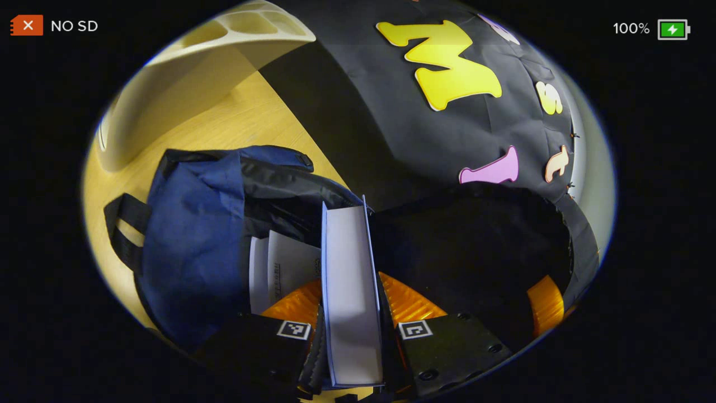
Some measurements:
est. distance pixel <244, 120> to pixel <327, 271> (cm) ... 29.9
extra camera distance pixel <300, 138> compared to pixel <256, 93> (cm) ... 13.6
depth reading for pixel <424, 170> (cm) ... 48.8
